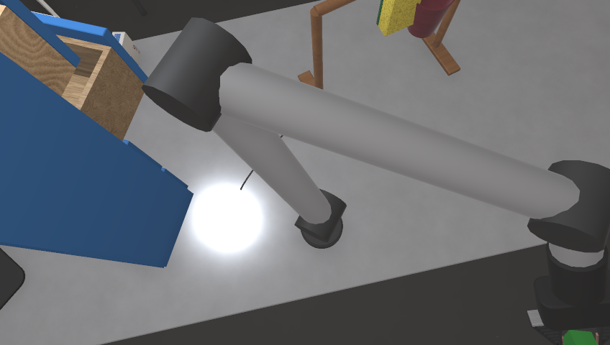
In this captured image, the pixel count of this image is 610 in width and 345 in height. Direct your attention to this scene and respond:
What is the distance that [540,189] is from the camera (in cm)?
34.7

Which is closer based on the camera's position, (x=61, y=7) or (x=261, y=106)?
(x=261, y=106)

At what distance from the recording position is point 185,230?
2.579ft

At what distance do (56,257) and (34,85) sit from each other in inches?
21.66

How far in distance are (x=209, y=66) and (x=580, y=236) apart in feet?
1.20

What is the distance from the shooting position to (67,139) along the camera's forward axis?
0.43m

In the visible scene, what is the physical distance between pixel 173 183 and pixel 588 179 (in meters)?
0.62

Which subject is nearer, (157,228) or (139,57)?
(157,228)

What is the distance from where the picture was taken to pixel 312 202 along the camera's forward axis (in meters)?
0.54

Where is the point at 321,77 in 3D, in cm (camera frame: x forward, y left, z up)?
(74.7, -3.2, 18.7)

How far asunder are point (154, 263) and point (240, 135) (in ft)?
1.51

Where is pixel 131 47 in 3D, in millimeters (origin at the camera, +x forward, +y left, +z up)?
(882, 404, 293)

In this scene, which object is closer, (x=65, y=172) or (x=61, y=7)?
(x=65, y=172)

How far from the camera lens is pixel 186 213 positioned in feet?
2.61

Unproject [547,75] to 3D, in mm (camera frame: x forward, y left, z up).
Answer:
(847, -543, 217)

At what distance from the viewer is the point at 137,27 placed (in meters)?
1.69

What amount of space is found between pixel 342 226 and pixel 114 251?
399 millimetres

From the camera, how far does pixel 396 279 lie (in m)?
1.31

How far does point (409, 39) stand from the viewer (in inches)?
35.22

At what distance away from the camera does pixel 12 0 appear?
0.34 metres

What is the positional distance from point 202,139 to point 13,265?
0.46 metres

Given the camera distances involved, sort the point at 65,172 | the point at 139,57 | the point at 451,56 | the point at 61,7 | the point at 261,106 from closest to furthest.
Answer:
1. the point at 261,106
2. the point at 65,172
3. the point at 451,56
4. the point at 139,57
5. the point at 61,7

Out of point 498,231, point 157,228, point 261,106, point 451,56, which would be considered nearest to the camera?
point 261,106
